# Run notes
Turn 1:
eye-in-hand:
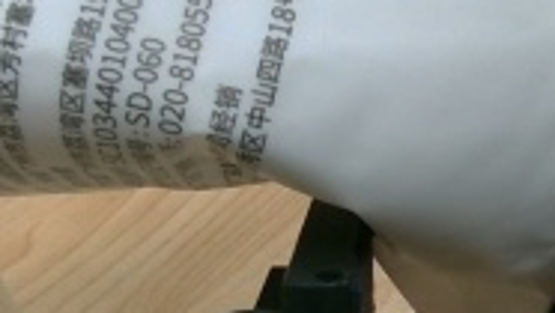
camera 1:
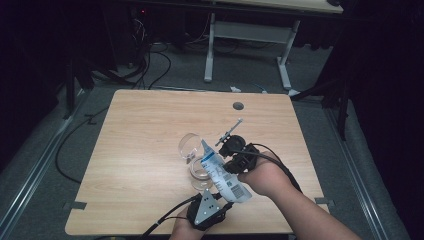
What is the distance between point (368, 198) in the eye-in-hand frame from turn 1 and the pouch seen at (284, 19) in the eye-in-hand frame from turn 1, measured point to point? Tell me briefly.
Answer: Around 0.8 inches.
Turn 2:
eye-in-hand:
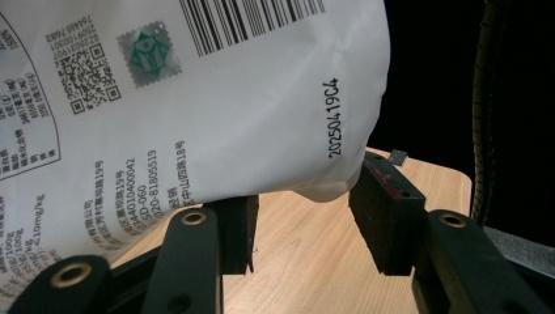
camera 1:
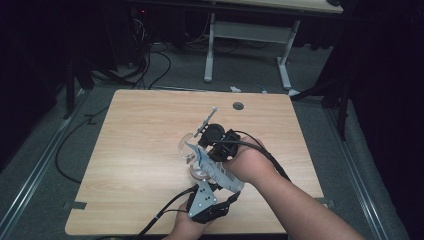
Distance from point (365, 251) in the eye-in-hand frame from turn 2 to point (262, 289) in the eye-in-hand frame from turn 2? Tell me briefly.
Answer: About 3.9 inches.
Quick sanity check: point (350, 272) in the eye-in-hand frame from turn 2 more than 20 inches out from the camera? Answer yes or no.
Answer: no
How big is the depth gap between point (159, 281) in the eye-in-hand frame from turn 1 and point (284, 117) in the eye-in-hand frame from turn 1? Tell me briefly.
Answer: Around 6.5 inches, I think.
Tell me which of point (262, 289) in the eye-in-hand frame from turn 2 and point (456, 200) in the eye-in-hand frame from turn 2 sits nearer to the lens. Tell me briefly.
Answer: The closer one is point (262, 289) in the eye-in-hand frame from turn 2.
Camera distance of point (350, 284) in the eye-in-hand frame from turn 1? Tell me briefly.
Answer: About 2.7 inches.
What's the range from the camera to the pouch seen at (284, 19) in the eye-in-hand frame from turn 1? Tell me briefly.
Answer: Around 2.4 inches.
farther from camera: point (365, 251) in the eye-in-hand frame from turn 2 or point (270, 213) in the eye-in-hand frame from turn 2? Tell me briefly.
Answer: I'd go with point (270, 213) in the eye-in-hand frame from turn 2.
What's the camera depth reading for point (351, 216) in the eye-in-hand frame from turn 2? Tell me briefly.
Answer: That's 11.6 inches.
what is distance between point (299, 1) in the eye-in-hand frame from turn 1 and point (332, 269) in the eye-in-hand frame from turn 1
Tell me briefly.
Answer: Close to 1.2 inches.
